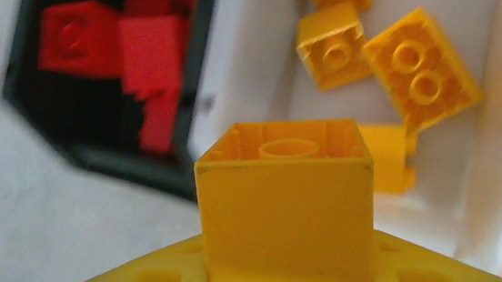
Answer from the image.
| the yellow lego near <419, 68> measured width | 33 mm |
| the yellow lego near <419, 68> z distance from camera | 161 mm |
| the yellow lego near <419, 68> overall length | 48 mm |
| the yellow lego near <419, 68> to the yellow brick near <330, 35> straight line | 46 mm |
